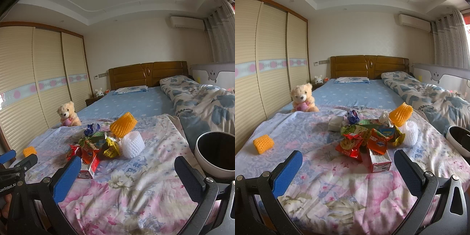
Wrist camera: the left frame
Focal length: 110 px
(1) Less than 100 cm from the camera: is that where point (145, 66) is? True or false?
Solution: false
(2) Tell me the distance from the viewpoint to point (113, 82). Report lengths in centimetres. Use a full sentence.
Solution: The range from the camera to point (113, 82) is 252.8 cm.
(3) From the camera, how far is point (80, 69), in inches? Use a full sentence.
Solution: Relative to the camera, point (80, 69) sits at a depth of 94.1 in.
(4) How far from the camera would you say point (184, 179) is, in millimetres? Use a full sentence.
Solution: Point (184, 179) has a depth from the camera of 71 mm.
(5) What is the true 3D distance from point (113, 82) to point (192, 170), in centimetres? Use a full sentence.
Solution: distance from point (113, 82) to point (192, 170) is roughly 261.2 cm
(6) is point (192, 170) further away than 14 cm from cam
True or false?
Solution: false
